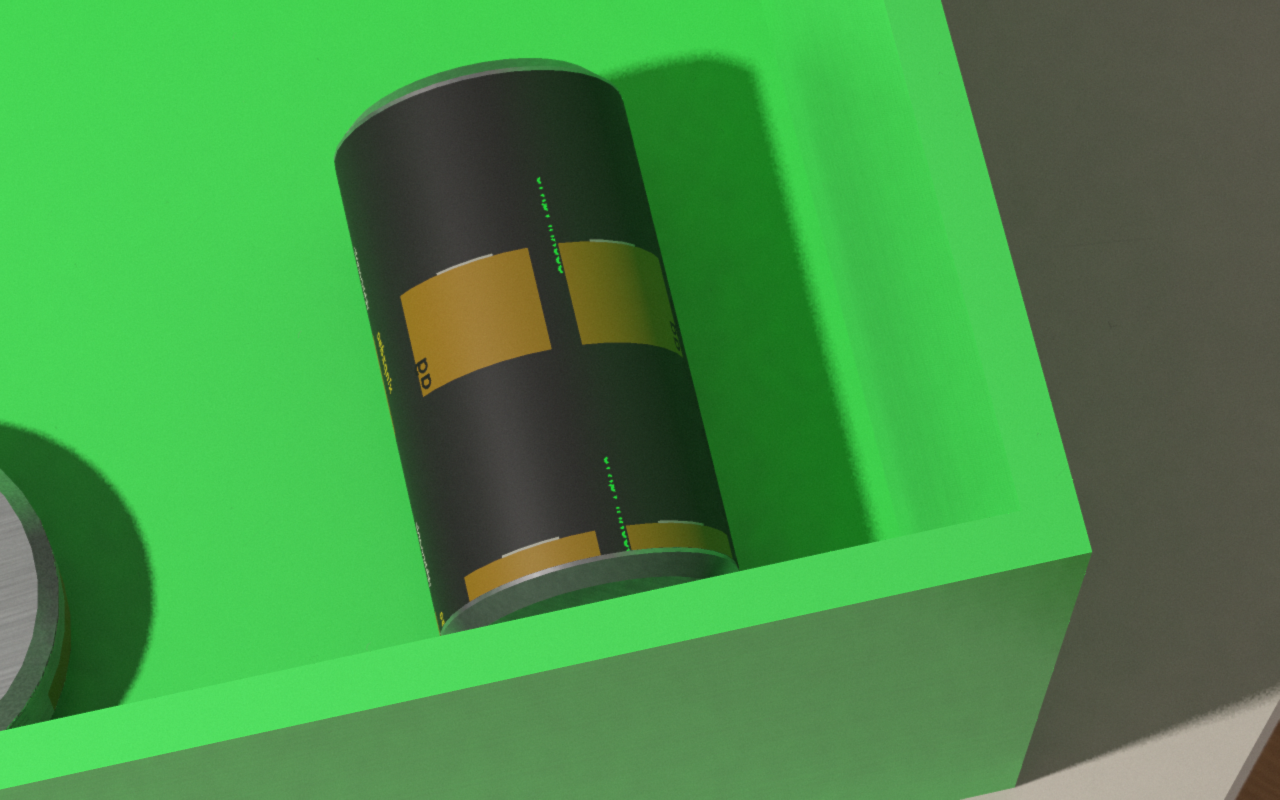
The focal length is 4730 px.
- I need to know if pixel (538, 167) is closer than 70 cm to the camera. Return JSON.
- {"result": false}
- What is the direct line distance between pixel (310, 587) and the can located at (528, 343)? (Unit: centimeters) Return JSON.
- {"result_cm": 8.9}
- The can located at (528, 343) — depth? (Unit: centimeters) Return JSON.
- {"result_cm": 100.4}
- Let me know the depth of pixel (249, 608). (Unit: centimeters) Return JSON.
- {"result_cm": 105.3}
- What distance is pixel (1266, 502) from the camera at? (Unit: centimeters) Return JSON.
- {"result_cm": 106.7}
